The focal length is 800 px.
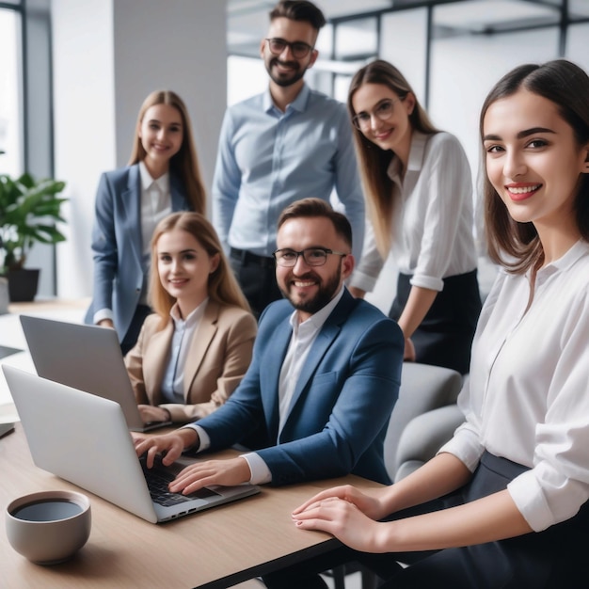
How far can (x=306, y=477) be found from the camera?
149cm

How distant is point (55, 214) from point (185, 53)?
1187 mm

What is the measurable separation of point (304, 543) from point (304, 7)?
199 cm

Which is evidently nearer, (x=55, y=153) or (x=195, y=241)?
(x=195, y=241)

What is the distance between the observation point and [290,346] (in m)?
1.84

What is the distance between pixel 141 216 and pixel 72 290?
209cm

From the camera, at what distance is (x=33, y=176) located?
4.91 metres

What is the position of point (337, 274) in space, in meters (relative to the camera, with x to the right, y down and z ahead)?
(0.10, -0.05, 1.82)

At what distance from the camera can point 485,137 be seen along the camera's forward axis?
1340 mm

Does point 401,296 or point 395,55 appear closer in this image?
point 401,296

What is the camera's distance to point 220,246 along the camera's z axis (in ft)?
7.82

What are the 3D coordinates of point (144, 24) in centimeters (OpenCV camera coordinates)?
(-82, -146, 435)

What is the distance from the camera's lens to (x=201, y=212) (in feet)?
10.0

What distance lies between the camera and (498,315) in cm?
143

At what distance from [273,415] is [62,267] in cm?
348

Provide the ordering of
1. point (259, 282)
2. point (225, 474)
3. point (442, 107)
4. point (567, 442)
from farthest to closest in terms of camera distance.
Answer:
point (442, 107)
point (259, 282)
point (225, 474)
point (567, 442)

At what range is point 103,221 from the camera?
3.04m

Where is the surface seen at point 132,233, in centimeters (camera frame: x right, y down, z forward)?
(-60, -22, 296)

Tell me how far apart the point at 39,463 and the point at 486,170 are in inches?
38.4

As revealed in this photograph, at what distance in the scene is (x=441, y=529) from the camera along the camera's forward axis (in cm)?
121

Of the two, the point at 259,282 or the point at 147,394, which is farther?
the point at 259,282

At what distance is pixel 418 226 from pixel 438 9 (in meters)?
5.11

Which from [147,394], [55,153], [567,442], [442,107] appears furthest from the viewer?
[442,107]
